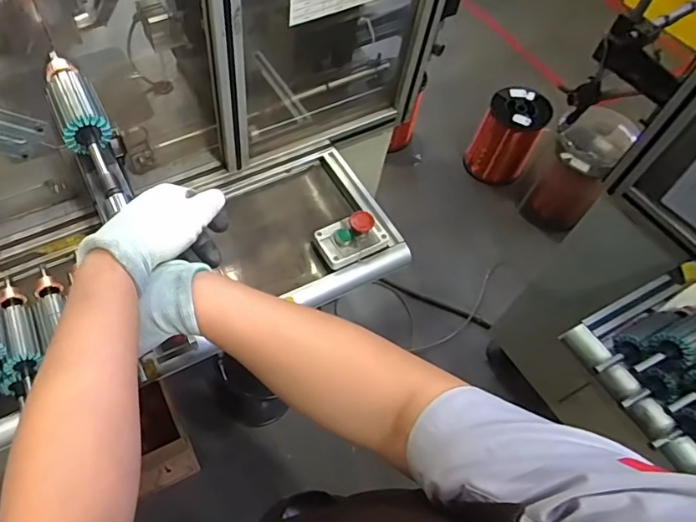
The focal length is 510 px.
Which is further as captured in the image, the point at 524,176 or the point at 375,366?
the point at 524,176

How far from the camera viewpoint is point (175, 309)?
38.2cm

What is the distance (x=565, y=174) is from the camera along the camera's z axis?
204.7 cm

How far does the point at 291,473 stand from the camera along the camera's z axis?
4.782 ft

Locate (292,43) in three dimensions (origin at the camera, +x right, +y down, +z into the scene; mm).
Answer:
(-117, -438, 1038)

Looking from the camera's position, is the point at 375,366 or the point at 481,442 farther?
the point at 375,366

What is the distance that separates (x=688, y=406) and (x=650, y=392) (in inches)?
1.72

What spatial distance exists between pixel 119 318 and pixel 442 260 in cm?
167.2

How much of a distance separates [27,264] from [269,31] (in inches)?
26.40

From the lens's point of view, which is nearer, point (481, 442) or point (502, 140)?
point (481, 442)

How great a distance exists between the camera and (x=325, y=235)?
0.836 metres

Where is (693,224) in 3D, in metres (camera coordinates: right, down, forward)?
(0.571, -0.061, 0.984)

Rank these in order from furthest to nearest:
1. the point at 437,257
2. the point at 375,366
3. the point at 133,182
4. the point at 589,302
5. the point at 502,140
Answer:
the point at 502,140
the point at 437,257
the point at 589,302
the point at 133,182
the point at 375,366

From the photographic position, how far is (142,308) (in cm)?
38.5

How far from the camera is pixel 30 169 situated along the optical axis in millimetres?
819

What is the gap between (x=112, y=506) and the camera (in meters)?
0.299

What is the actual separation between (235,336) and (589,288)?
1.079 m

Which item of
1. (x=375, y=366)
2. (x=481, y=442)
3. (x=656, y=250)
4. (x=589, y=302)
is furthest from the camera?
(x=589, y=302)

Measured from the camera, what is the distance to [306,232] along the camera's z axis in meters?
0.872

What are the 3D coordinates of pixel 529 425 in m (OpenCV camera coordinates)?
(0.117, 0.109, 0.364)

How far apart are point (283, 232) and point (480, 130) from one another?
5.082 ft

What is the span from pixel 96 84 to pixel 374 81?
0.618m

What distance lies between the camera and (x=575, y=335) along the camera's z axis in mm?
862
